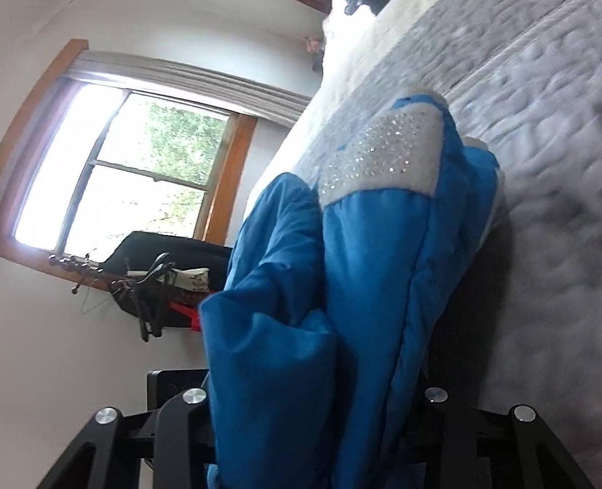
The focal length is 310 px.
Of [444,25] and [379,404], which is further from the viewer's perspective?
[444,25]

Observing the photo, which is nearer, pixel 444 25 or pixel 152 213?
pixel 444 25

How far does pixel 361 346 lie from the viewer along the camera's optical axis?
75mm

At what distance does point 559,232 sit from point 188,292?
163.1cm

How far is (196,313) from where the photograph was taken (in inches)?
60.38

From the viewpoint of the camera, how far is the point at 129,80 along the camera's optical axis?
1866 mm

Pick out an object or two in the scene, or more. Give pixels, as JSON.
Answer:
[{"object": "window frames", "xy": [13, 158]}]

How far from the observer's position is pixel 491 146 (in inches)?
6.35

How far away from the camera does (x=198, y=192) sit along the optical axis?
2.08 meters

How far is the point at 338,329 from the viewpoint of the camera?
81 millimetres

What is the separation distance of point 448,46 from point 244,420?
31.2 centimetres

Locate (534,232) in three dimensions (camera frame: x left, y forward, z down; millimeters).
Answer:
(-107, 112, -7)

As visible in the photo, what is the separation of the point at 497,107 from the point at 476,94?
0.03m

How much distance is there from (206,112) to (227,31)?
95.0cm

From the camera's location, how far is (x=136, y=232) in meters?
1.50

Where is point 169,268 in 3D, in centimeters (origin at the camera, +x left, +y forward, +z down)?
(64.5, 140.3, 11.1)

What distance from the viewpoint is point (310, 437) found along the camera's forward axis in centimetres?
6.7

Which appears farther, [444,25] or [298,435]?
[444,25]
